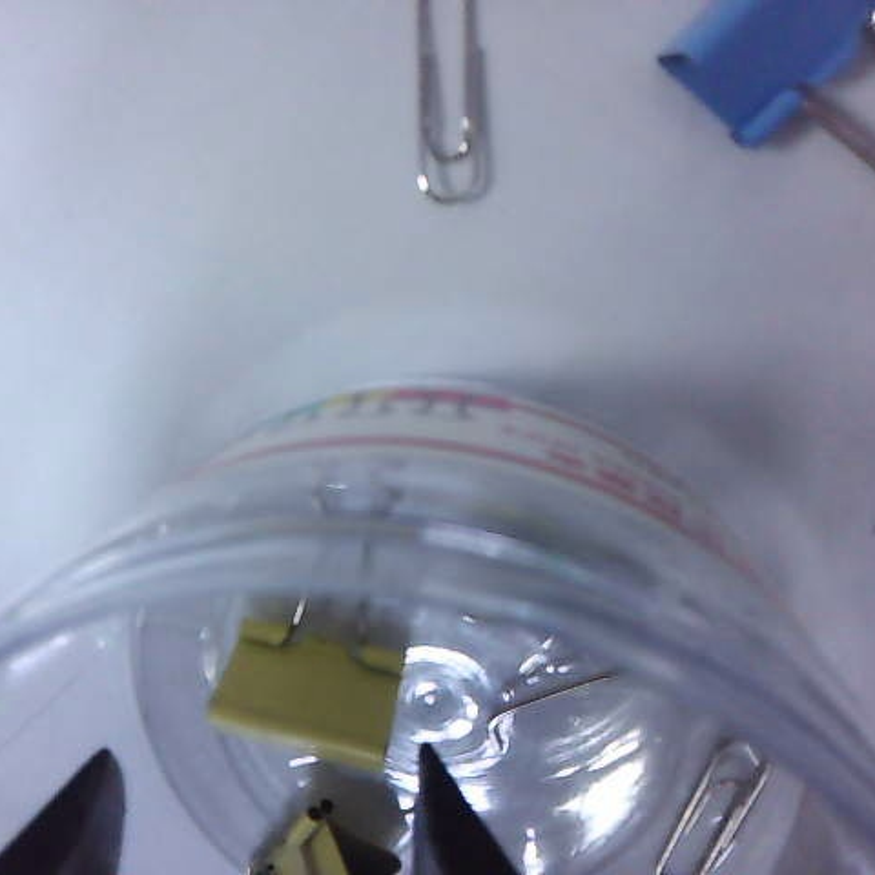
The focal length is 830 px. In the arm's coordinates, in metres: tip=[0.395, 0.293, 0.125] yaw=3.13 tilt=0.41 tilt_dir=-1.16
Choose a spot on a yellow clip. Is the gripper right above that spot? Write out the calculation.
Yellow clip: pixel (307, 691)
Where the gripper would land: (305, 696)
Gap right in the picture ≈ 0.000 m
Gap up in the picture ≈ 0.000 m
Picture right, in the arm's axes = (cos(yaw), sin(yaw)) = (cos(3.13), sin(3.13)) = (-1.000, 0.012)
Picture up, in the arm's axes = (-sin(yaw), cos(yaw)) = (-0.012, -1.000)
Move = gap right × picture right + gap up × picture up = 0.000 × (-1.000, 0.012) + 0.000 × (-0.012, -1.000) = (0.000, 0.000) m
Target = tip + move = (0.395, 0.293) + (0.000, 0.000) = (0.395, 0.293) m
Length of the move = √(0.000² + 0.000²) = 0.000 m
Lined up (within 0.02 m)? 0.000 < 0.02, so yes
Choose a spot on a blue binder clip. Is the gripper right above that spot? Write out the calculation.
Blue binder clip: pixel (755, 59)
Where the gripper would land: (305, 696)
Gap right in the picture ≈ 0.050 m
Gap up in the picture ≈ 0.080 m
Picture right, in the arm's axes = (cos(yaw), sin(yaw)) = (cos(3.13), sin(3.13)) = (-1.000, 0.012)
Picture up, in the arm's axes = (-sin(yaw), cos(yaw)) = (-0.012, -1.000)
Move = gap right × picture right + gap up × picture up = 0.050 × (-1.000, 0.012) + 0.080 × (-0.012, -1.000) = (-0.051, -0.079) m
Target = tip + move = (0.395, 0.293) + (-0.051, -0.079) = (0.344, 0.214) m
Length of the move = √((-0.051)² + (-0.079)²) = 0.094 m
Lined up (within 0.02 m)? 0.094 ≥ 0.02, so no
